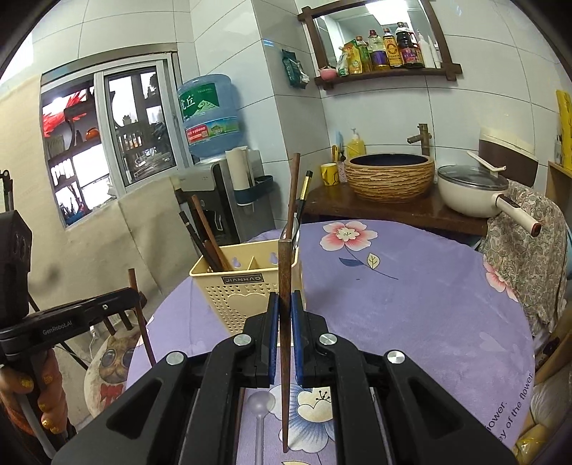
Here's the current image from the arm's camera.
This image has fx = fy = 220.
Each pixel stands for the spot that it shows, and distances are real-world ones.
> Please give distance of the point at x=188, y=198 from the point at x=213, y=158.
About 25.9 centimetres.
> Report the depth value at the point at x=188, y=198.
About 101.4 centimetres.
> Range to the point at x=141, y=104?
About 82.7 centimetres.
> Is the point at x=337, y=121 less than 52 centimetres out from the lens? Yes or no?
No.
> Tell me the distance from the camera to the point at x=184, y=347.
About 33.7 centimetres.
